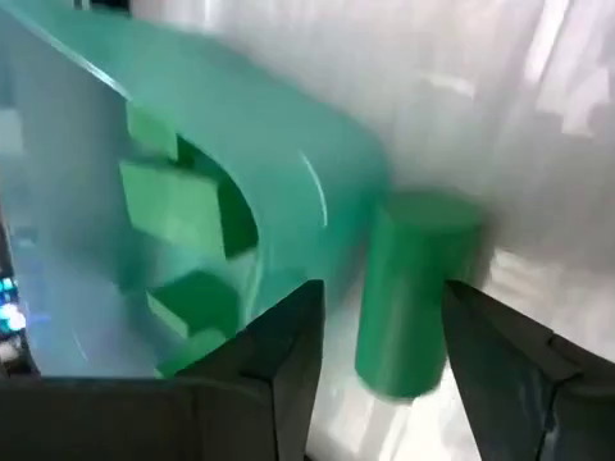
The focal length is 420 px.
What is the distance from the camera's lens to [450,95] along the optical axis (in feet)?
0.37

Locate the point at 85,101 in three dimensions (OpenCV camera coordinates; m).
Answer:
(-0.085, -0.049, 0.166)

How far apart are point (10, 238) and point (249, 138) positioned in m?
0.12

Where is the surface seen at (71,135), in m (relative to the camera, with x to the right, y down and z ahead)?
(-0.092, -0.037, 0.170)

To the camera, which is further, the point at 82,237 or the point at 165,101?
the point at 82,237

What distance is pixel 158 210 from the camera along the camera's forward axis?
0.536ft

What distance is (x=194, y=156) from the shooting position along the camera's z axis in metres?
0.15

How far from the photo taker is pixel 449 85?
0.11 meters

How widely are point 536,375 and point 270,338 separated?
0.145ft

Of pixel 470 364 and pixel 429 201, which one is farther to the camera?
pixel 429 201

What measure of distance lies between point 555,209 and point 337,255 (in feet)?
0.21

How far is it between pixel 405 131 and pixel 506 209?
3.8 cm

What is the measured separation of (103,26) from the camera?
0.13m

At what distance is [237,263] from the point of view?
0.660ft

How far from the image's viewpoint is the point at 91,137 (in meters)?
0.18

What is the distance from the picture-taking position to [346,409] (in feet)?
0.64

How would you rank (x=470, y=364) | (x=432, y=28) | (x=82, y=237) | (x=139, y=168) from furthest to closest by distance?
(x=82, y=237) > (x=139, y=168) > (x=432, y=28) > (x=470, y=364)

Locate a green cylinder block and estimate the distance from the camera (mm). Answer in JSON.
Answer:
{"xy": [415, 295], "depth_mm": 110}
